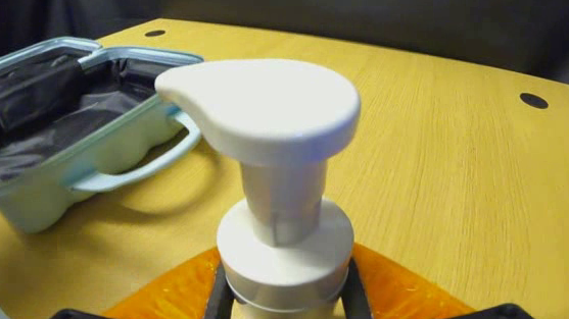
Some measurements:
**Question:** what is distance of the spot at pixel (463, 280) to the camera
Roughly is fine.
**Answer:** around 9 inches

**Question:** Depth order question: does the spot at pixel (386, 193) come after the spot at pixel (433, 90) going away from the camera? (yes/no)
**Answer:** no

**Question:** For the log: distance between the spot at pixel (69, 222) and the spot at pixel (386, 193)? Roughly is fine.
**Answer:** around 12 inches

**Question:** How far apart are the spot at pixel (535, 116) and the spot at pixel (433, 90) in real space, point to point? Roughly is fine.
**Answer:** around 7 inches

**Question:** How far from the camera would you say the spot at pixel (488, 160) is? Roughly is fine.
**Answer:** around 13 inches

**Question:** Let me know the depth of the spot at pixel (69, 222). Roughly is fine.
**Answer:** around 10 inches

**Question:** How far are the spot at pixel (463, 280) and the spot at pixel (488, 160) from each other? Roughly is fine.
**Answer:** around 7 inches

